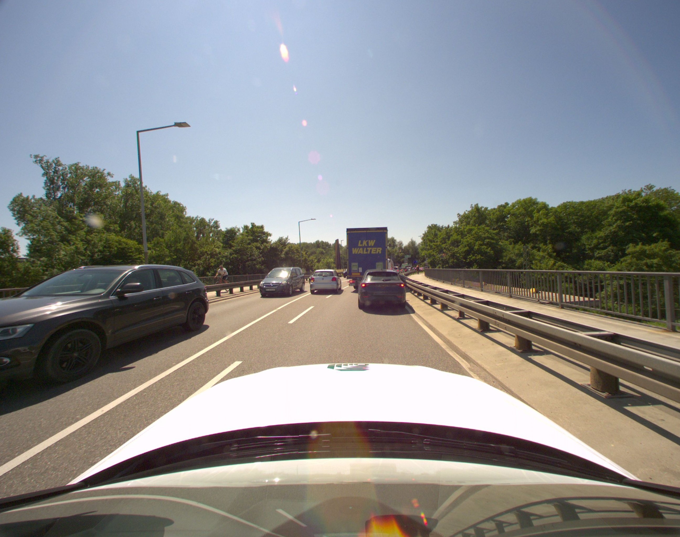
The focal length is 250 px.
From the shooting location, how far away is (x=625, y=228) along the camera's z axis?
156 feet

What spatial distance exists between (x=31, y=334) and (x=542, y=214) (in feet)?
229

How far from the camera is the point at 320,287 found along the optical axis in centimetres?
1471

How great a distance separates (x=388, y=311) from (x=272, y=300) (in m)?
6.03

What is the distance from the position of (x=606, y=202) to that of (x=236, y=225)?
247 feet

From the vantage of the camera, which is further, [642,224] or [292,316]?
[642,224]

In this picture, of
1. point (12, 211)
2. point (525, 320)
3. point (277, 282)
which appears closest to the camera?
point (525, 320)

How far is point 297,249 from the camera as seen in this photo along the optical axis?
4052 cm

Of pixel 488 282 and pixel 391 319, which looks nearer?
pixel 391 319

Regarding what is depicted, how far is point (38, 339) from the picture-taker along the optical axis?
3.36 metres

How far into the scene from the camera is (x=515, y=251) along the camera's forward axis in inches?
1876

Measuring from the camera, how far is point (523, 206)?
63.4 metres

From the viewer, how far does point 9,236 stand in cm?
2832

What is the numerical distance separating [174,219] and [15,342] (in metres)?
71.3

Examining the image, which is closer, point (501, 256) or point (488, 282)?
point (488, 282)

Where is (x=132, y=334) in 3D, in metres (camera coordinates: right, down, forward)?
(-3.84, 1.21, 4.60)

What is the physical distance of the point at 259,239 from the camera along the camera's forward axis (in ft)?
141

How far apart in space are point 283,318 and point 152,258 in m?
41.9

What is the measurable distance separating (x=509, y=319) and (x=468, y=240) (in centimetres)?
4859

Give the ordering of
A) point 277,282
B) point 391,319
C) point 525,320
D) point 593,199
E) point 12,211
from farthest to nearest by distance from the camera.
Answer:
1. point 593,199
2. point 12,211
3. point 277,282
4. point 391,319
5. point 525,320

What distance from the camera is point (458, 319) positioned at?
6435 mm

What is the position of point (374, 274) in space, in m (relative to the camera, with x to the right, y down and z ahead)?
(1.06, 0.25, 9.10)

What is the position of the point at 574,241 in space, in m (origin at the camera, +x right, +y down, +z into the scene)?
(49.46, -5.43, 54.76)
